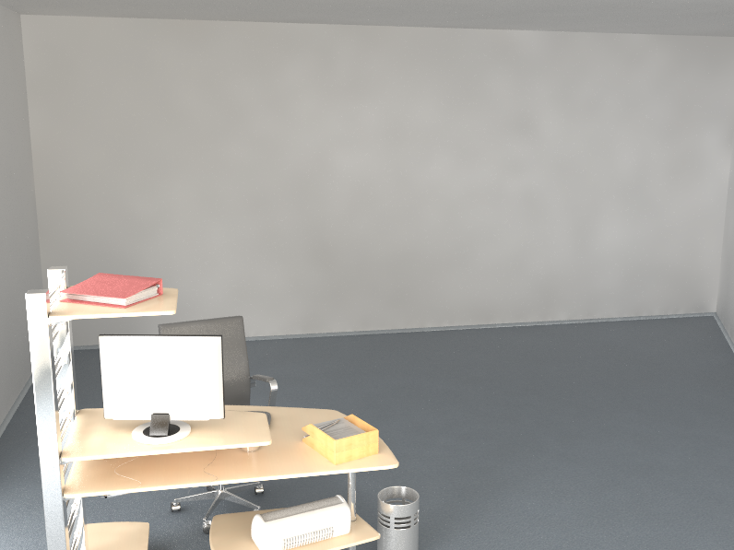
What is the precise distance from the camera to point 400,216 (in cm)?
810

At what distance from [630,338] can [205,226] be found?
4.31 metres

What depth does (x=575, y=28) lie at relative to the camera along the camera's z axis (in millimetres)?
7651

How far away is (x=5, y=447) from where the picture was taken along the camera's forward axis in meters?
5.56

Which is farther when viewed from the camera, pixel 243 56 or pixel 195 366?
pixel 243 56

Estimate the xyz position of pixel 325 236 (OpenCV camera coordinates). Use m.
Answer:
(-0.40, -0.38, 7.99)

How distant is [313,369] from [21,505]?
287 centimetres

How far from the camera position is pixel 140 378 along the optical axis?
3.49 m

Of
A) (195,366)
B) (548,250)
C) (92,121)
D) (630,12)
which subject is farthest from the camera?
(548,250)

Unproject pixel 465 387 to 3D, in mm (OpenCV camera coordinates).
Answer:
(809, 926, 6704)

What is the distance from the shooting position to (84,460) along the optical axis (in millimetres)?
3302

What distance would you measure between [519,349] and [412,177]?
197 centimetres

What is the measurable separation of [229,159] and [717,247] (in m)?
5.33

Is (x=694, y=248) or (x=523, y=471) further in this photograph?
(x=694, y=248)

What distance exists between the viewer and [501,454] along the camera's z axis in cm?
541

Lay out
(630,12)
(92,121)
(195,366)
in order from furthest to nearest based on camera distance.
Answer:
1. (92,121)
2. (630,12)
3. (195,366)

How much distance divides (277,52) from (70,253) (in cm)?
264

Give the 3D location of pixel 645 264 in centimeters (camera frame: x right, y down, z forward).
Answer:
(301, -11, 874)

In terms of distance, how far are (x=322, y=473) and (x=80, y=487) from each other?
989 millimetres

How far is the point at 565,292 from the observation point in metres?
8.62

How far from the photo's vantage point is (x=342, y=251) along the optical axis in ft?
26.4

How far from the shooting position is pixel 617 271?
8.69m

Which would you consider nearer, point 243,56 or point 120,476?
point 120,476
